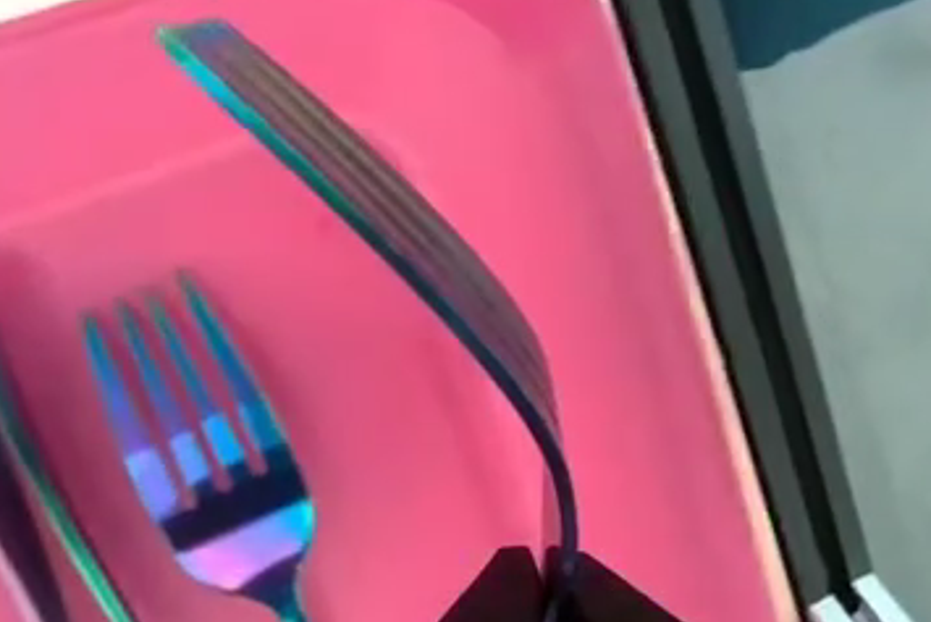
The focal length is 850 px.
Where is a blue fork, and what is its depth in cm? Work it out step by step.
Location: (234, 515)
Opposite edges: (169, 541), (300, 475)
Span in the image = √((300 − 169)² + (541 − 475)²) = 147 px
Actual span ≈ 2.4 cm
Depth = focal length × actual span ÷ span in the image = 850 × 2.4 ÷ 147 = 13.9 cm
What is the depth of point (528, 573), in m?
0.097
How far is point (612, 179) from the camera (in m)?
0.163
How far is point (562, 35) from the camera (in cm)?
15.5
